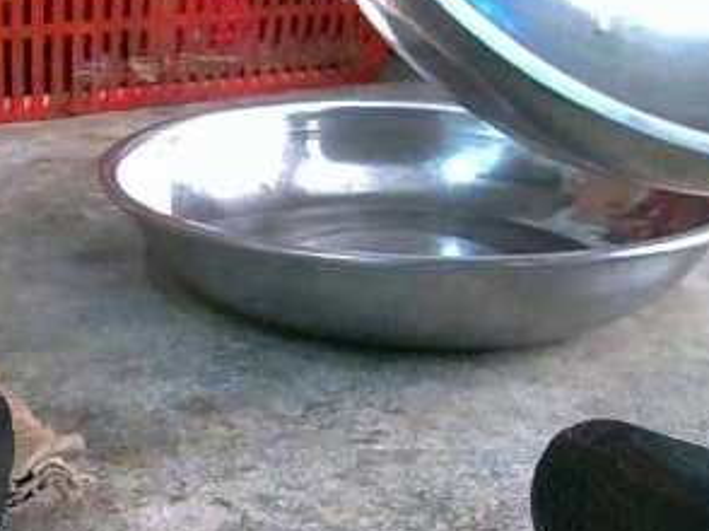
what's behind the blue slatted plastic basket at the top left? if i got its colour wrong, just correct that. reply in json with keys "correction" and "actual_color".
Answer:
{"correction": "the slatted plastic basket at the top left isn't blue", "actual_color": "red"}
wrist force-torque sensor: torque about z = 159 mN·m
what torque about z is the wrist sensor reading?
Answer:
the wrist sensor reads 159 mN·m about z.
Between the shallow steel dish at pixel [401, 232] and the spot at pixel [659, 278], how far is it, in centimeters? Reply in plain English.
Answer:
~9.3 cm
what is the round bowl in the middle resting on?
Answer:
it's resting on a grey, rough-looking concrete-like surface.
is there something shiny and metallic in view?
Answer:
yes, there's shiny metal in view.
